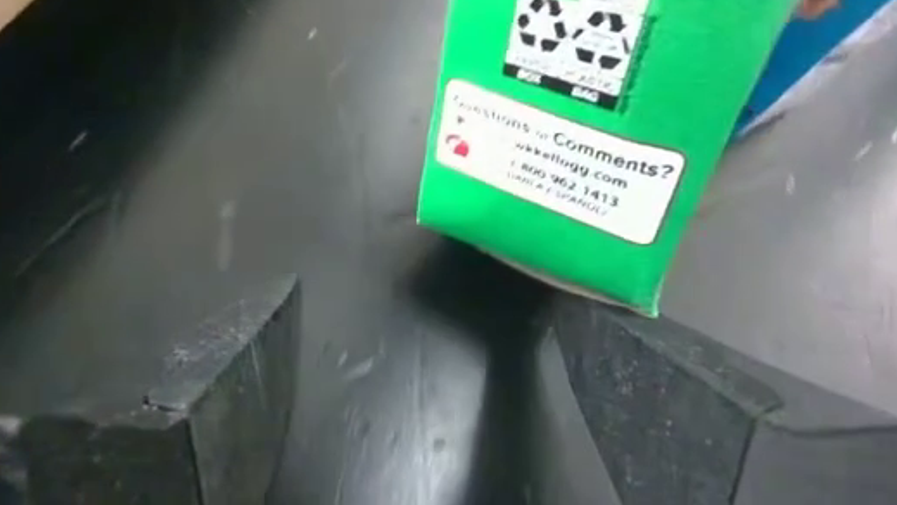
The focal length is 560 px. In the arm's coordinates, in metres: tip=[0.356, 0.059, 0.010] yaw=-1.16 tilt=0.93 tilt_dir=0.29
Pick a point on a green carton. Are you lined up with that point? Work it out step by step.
Green carton: at (581, 75)
Where the gripper would land if lowered straight down: (414, 327)
Offset right in the picture ≈ 0.012 m
Offset up in the picture ≈ 0.015 m
Picture right, in the arm's axes = (cos(yaw), sin(yaw)) = (cos(-1.16), sin(-1.16)) = (0.399, -0.917)
Picture up, in the arm's axes = (-sin(yaw), cos(yaw)) = (0.917, 0.399)
Move = offset right × picture right + offset up × picture up = 0.012 × (0.399, -0.917) + 0.015 × (0.917, 0.399) = (0.019, -0.005) m
Target = tip + move = (0.356, 0.059) + (0.019, -0.005) = (0.375, 0.054) m
Distance to move = √(0.019² + (-0.005)²) = 0.01965 m
Lined up (within 0.02 m)? 0.01965 < 0.02, so yes
